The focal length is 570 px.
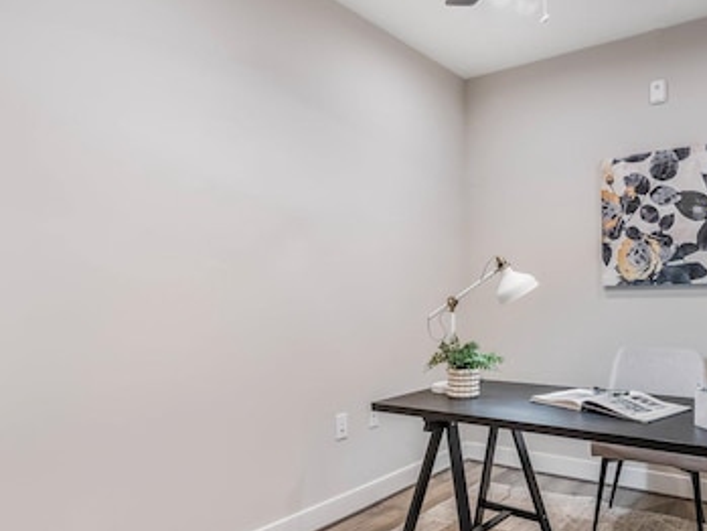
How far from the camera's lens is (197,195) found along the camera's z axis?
8.15ft

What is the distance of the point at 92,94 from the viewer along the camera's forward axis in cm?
221

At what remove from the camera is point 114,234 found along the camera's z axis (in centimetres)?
224

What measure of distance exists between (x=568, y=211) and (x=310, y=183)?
5.39ft

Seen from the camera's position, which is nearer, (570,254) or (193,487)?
(193,487)

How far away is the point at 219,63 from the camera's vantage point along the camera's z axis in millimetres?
2595

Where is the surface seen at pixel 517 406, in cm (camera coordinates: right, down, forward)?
(64, 54, 210)

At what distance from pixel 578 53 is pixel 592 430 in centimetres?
266

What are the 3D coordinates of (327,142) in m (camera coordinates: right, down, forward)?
(-0.11, -0.62, 3.04)

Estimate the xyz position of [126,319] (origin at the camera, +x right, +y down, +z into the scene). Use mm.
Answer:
(-812, 206, 2247)

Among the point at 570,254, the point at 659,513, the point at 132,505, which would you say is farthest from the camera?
the point at 570,254

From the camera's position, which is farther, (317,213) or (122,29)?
(317,213)

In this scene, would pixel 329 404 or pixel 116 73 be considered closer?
pixel 116 73

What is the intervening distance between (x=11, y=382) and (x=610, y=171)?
3.05m

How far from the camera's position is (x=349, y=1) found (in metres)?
3.13

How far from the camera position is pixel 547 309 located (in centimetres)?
354

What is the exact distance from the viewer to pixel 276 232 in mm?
2771

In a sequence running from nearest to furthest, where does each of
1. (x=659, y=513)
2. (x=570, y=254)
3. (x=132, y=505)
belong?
(x=132, y=505) → (x=659, y=513) → (x=570, y=254)

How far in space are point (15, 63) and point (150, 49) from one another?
19.2 inches

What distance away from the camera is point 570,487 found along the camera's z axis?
3.20 m

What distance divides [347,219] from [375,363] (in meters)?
0.82

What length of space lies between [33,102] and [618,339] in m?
3.01

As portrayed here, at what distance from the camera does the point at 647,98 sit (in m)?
3.18
